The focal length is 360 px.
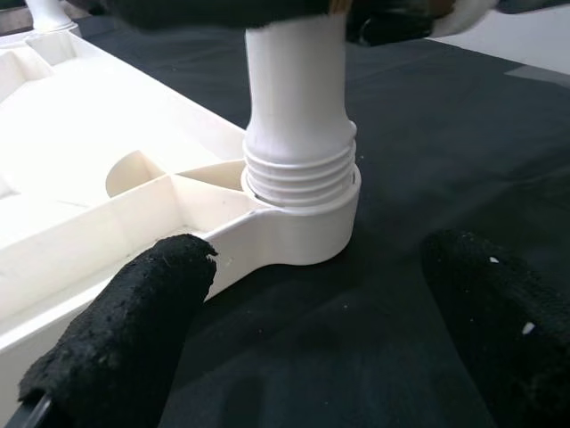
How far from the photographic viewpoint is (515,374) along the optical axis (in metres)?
0.067

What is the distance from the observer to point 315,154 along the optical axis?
0.143m

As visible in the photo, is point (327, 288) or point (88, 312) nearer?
point (88, 312)

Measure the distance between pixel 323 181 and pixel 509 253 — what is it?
3.17 inches

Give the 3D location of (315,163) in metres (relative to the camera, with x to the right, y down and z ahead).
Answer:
(0.010, -0.021, 0.144)

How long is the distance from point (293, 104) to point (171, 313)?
0.088 meters

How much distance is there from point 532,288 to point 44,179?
0.949ft

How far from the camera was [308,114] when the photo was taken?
13.6 centimetres

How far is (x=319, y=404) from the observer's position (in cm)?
13.1

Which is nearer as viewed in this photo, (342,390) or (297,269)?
(342,390)

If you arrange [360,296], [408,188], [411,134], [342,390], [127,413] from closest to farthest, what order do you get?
[127,413], [342,390], [360,296], [408,188], [411,134]

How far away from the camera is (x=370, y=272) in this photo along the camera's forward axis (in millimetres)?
177

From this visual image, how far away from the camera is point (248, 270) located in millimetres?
174

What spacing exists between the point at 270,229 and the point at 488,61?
36.4 cm

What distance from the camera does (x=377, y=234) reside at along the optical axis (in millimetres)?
197

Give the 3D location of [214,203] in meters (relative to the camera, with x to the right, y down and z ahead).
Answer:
(-0.036, -0.006, 0.177)

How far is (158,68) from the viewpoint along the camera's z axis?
437 mm

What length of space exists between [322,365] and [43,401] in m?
0.108

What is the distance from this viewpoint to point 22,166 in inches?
10.44

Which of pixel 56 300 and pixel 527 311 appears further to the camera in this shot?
pixel 56 300

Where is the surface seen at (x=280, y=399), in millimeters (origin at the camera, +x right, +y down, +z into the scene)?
(-4, 67, 133)

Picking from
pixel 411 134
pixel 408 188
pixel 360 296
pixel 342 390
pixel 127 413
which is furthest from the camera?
pixel 411 134

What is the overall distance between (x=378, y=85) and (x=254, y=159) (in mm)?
249
